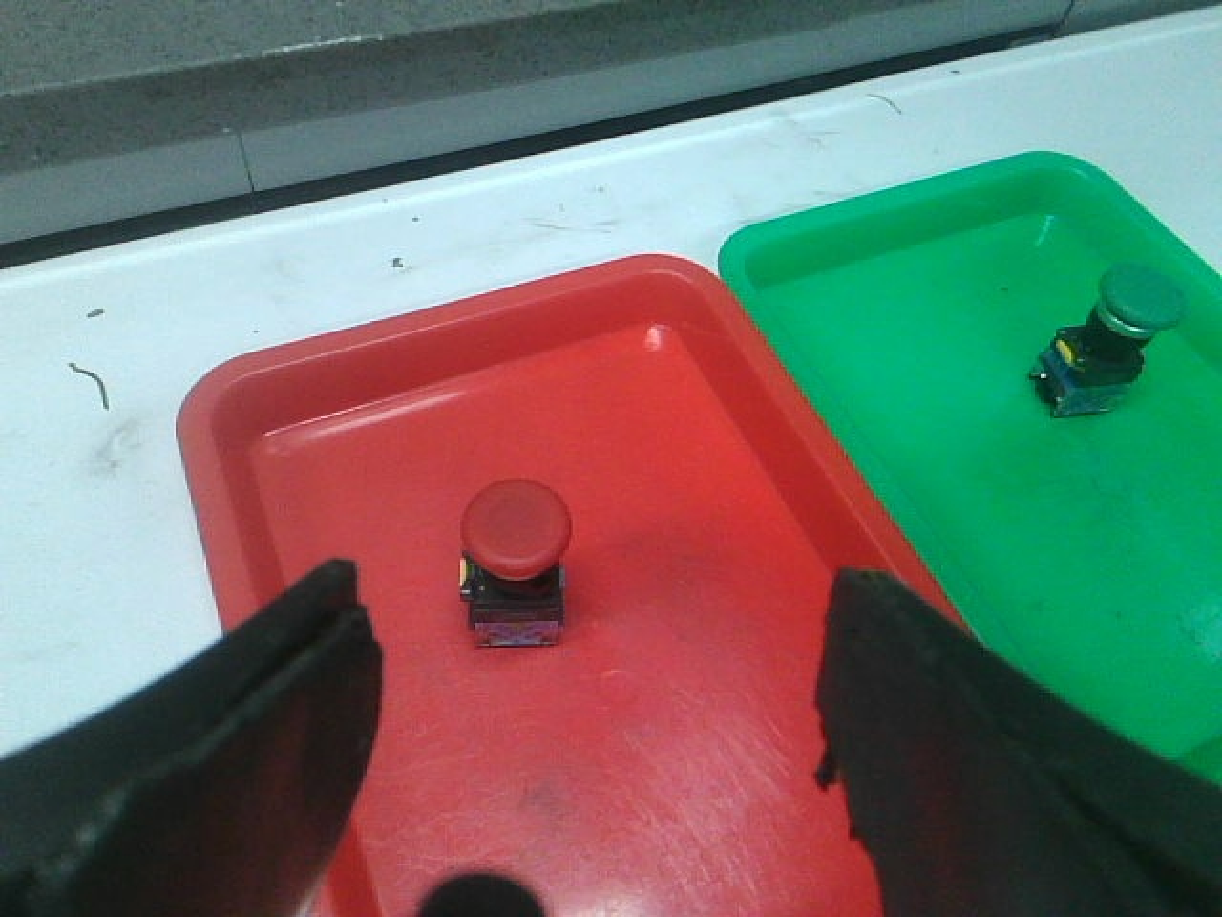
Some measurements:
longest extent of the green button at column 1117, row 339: 81mm
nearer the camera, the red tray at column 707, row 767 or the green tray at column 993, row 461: The red tray
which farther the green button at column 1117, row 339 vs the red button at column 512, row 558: The green button
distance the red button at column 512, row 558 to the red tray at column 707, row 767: 115mm
